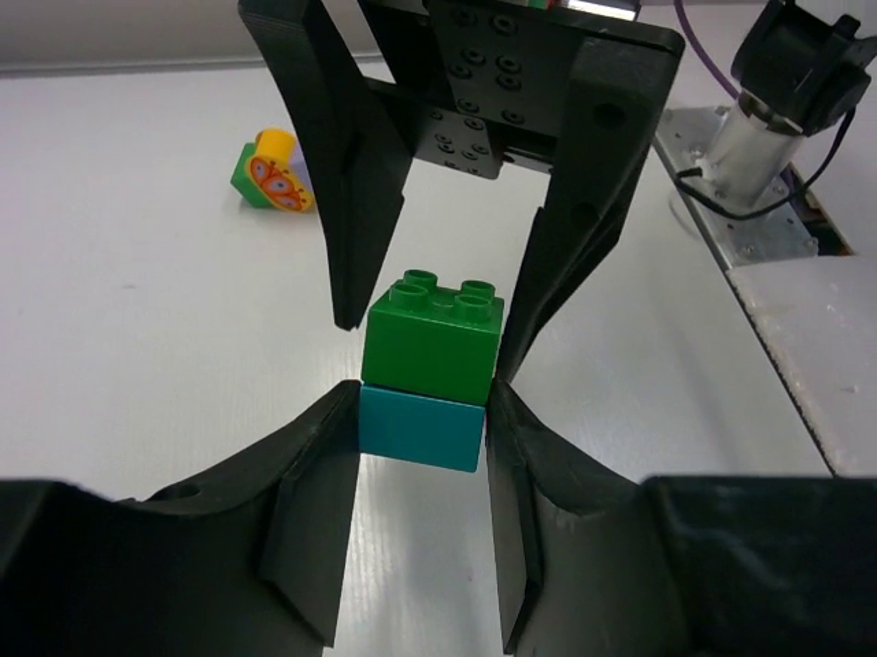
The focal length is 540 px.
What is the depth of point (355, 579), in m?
0.315
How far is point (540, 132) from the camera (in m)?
0.171
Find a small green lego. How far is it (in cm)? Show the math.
Position in the image: (430, 334)
Opposite edges: (368, 322), (497, 347)
Size in pixels = sqrt((497 - 368)^2 + (347 - 322)^2) = 131 px
Actual size: about 3.3 cm
Depth = focal length * actual size / size in pixels = 540 * 3.3 / 131 = 13.6 cm
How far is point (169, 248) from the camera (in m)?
0.428
